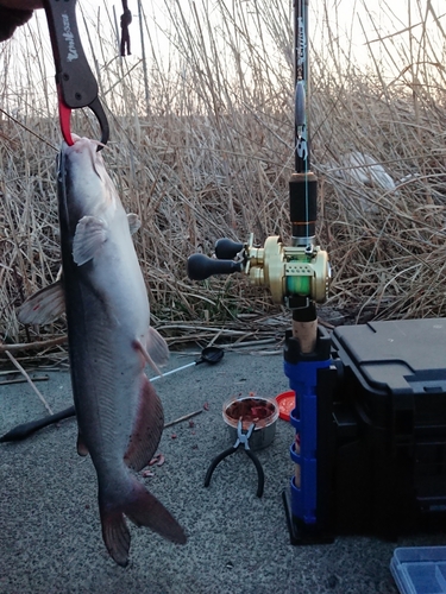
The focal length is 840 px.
> Need the farther of the baitcasting reel and the needle nose pliers from the camera. Reply in plain English.
My answer is the needle nose pliers.
> Which is farther away in this picture, the spot at (79, 505) or the spot at (428, 467)? Reply in plain English.
The spot at (79, 505), I'd say.
> From where this photo was taken, how far away is the spot at (142, 424)? Reply in plain English.
Close to 77.7 cm.
> If I'm looking through this camera, how far away is the spot at (82, 336)? Reply in plain English.
I'd say 75.8 cm.
